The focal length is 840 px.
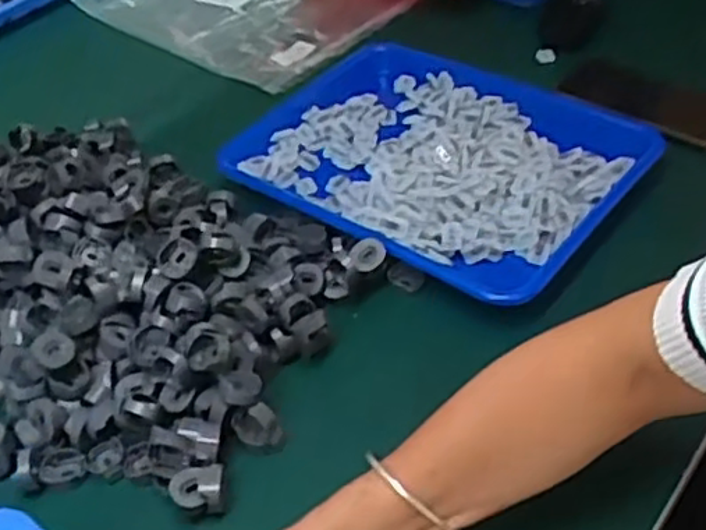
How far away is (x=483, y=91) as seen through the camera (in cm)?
77.8

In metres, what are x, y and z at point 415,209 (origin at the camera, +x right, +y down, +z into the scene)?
(0.049, -0.043, 0.653)

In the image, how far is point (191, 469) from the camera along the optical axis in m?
0.526

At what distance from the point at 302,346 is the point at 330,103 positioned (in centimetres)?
28.4

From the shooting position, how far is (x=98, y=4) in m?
1.026

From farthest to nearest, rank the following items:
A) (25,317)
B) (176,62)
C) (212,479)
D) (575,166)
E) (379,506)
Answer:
(176,62) > (575,166) > (25,317) > (212,479) > (379,506)

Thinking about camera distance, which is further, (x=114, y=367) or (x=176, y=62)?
(x=176, y=62)

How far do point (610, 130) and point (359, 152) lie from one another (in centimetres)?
22.0

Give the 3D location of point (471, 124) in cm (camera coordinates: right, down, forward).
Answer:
(10.8, -12.7, 76.2)

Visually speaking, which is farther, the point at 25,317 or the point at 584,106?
the point at 584,106

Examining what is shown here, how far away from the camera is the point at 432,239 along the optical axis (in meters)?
0.646

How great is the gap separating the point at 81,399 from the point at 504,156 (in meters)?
0.365

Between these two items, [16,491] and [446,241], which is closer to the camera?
[16,491]

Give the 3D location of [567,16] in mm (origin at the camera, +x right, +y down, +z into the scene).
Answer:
(227, -263, 884)

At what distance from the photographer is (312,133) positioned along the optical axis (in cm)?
77.9

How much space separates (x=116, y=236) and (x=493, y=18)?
1.562 ft

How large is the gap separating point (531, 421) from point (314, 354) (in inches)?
8.68

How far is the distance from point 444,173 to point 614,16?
33.6 cm

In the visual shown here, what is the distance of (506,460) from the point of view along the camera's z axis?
0.426 meters

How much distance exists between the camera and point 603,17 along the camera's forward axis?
34.06 inches

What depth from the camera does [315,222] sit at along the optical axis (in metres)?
0.679

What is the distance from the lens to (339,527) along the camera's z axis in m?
0.409

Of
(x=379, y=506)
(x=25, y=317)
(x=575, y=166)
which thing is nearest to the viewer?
(x=379, y=506)
